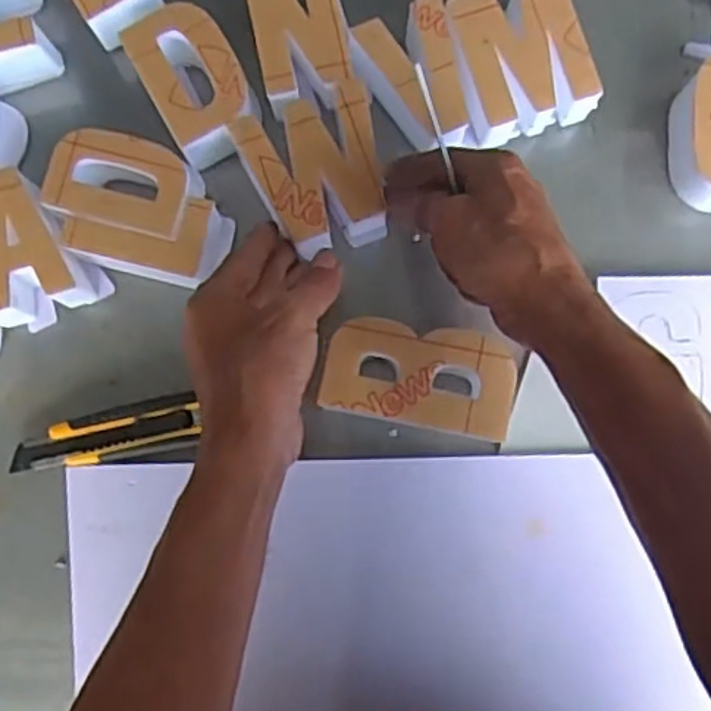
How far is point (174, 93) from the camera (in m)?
0.506
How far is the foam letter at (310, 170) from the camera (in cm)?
51.7
